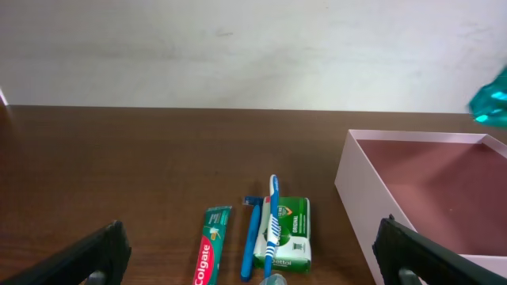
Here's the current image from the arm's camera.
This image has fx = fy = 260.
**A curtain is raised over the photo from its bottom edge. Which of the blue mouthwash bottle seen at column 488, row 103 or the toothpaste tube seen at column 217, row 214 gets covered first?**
the toothpaste tube

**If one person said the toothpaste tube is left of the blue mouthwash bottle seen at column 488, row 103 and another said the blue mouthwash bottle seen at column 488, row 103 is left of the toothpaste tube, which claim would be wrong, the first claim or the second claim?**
the second claim

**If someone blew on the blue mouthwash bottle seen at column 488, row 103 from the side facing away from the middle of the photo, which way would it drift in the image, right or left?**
left

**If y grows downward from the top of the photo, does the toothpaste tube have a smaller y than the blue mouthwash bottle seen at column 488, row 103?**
no

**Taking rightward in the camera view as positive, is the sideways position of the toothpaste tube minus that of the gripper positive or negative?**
negative

